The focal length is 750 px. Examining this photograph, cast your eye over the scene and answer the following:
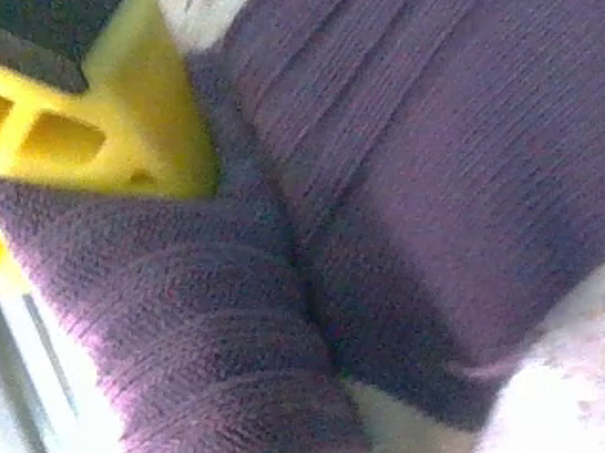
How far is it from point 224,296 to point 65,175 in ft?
0.104

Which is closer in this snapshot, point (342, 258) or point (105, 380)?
point (105, 380)

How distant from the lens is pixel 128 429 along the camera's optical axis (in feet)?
0.386

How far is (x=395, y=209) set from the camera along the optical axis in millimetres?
134

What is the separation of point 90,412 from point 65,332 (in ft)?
0.280

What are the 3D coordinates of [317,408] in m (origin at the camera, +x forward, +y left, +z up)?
(0.120, -0.003, -0.029)

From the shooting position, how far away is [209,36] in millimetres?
163

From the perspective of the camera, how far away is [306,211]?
0.467 ft

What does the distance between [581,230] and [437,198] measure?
2.6cm

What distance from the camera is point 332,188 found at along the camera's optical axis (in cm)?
14.0

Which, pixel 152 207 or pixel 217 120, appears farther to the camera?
pixel 217 120

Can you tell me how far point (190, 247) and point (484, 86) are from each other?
0.181 ft

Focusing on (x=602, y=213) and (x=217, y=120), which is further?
(x=217, y=120)

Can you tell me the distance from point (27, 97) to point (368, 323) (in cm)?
6.8

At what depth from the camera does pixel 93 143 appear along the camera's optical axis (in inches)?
4.86

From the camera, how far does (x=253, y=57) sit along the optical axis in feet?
0.481

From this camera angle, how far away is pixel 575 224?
0.392 feet

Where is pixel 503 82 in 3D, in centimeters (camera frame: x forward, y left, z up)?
(12.2, -3.4, 2.4)

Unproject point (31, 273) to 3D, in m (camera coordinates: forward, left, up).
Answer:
(0.124, 0.042, -0.008)

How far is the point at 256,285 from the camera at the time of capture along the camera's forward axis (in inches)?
4.96

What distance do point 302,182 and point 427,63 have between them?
0.033 meters
